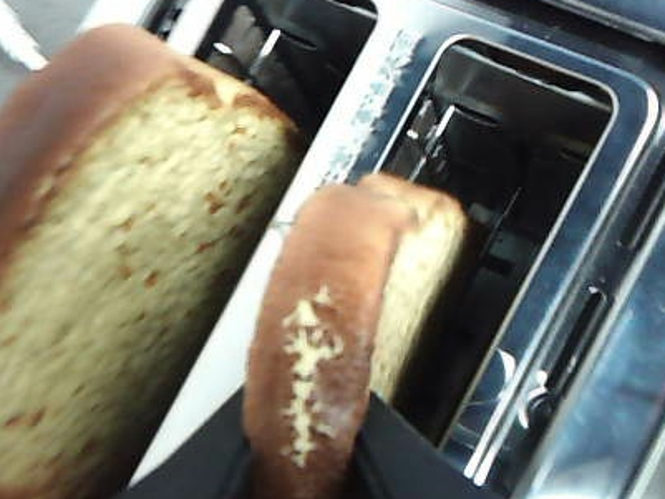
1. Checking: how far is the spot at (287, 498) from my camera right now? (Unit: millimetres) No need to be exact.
95 mm
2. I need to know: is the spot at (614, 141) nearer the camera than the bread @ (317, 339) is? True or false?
false
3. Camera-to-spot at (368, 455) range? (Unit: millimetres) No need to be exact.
98 mm
